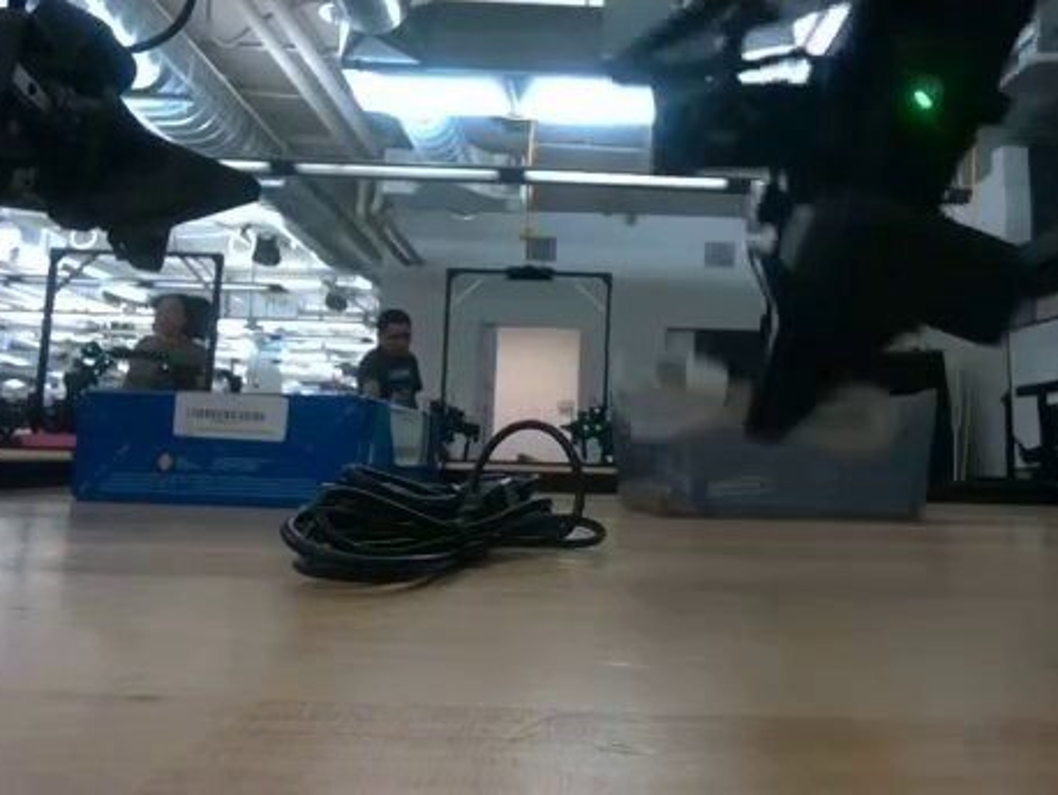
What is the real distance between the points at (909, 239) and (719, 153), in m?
0.086
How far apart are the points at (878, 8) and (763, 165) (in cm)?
6.2
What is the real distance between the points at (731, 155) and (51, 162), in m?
0.333
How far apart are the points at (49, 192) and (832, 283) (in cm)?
39.7
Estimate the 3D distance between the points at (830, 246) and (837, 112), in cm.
7.6
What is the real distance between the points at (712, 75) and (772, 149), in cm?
3.6
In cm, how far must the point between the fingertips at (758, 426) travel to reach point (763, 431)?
1.0
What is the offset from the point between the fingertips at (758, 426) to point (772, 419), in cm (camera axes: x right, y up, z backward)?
0.3, 0.4, 1.4
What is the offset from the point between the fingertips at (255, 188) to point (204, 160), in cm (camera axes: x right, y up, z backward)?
-2.2, 1.2, 1.3
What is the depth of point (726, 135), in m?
0.241
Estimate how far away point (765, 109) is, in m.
0.238
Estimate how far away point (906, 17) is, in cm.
24.3
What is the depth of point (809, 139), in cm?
25.2
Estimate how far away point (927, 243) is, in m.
0.197
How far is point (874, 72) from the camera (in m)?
0.249
